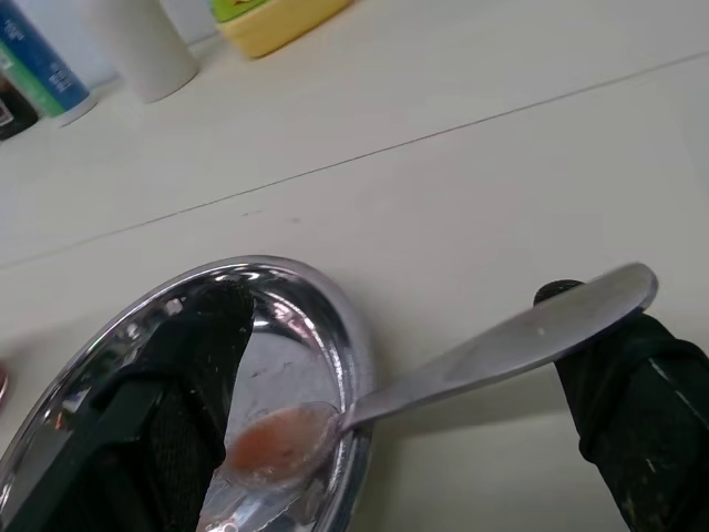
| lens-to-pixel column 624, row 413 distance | 69 mm |
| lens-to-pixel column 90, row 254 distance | 309 mm |
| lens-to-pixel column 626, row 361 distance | 66 mm |
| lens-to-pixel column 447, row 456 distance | 119 mm |
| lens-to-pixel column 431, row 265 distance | 172 mm |
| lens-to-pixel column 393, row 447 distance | 128 mm |
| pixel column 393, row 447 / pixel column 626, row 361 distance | 79 mm |
